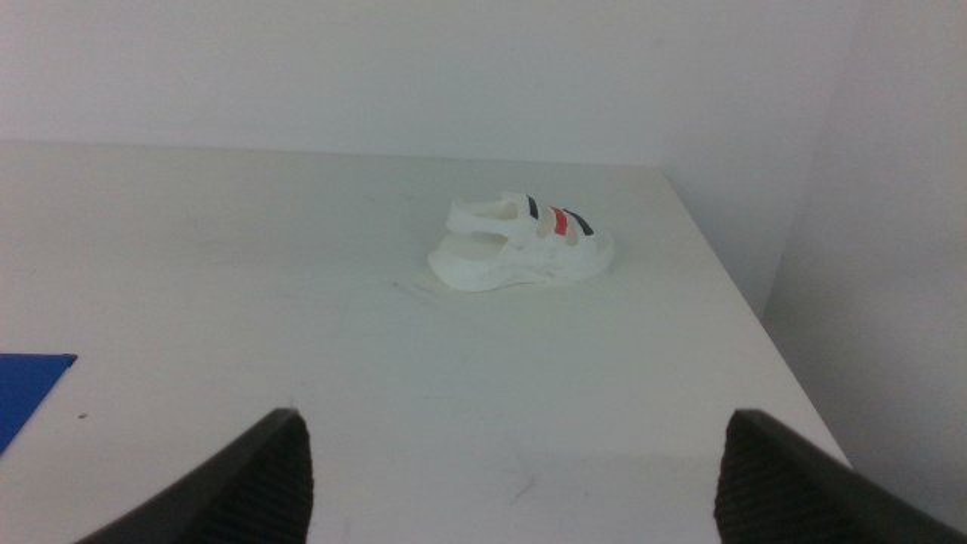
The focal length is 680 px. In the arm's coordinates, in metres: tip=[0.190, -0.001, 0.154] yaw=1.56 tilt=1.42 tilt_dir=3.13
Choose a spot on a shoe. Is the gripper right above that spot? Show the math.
Shoe: at (520, 247)
Where the gripper would land: below the image
Offset right in the image ≈ 0.020 m
Offset up in the image ≈ 0.314 m
Image right, in the arm's axes = (cos(yaw), sin(yaw)) = (cos(1.56), sin(1.56)) = (0.011, 1.000)
Image up, in the arm's axes = (-sin(yaw), cos(yaw)) = (-1.000, 0.011)
Move = offset right × image right + offset up × image up = 0.020 × (0.011, 1.000) + 0.314 × (-1.000, 0.011) = (-0.314, 0.023) m
Target = tip + move = (0.190, -0.001) + (-0.314, 0.023) = (-0.124, 0.022) m
Length of the move = √((-0.314)² + 0.023²) = 0.315 m
Lined up (within 0.02 m)? 0.315 ≥ 0.02, so no
